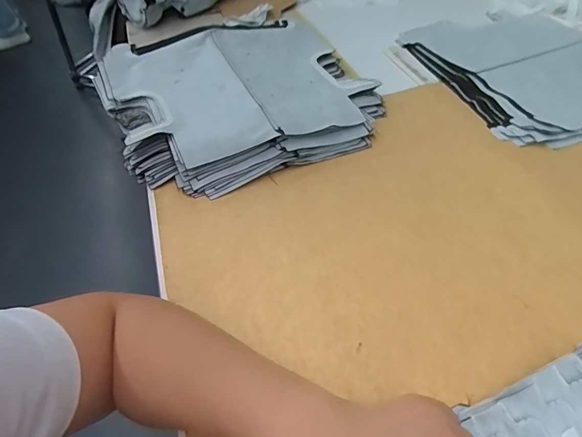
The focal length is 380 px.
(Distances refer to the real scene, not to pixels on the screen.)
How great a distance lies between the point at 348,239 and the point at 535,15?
72.5 cm

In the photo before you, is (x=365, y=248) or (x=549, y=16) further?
(x=549, y=16)

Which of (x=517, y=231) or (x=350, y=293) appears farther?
(x=517, y=231)

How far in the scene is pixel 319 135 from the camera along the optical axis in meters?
0.500

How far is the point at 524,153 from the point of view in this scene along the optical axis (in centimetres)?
51.4

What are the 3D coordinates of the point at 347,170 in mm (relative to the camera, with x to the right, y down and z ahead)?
(73, -63, 498)

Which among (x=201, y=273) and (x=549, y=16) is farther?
(x=549, y=16)

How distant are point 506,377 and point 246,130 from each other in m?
0.380

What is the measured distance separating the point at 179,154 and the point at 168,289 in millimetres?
176

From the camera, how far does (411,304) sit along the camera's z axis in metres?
0.371

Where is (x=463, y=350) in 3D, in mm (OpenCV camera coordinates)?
(156, 119, 344)

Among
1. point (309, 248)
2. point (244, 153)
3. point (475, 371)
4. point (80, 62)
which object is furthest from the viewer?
point (80, 62)

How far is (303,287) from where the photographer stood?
15.22 inches

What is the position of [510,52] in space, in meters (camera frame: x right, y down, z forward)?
(0.389, -0.294, 0.674)

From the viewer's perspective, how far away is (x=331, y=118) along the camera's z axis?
1.679ft

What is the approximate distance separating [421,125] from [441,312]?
0.999 ft

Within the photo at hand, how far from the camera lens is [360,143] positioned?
524 mm

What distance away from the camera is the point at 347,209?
0.449 meters

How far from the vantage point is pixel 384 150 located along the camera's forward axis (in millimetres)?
525

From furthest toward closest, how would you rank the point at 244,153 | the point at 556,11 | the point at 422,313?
the point at 556,11 > the point at 244,153 > the point at 422,313

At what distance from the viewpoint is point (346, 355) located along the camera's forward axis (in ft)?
1.124

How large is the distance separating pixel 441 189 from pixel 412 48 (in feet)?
1.210

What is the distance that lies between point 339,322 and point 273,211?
15.6 cm
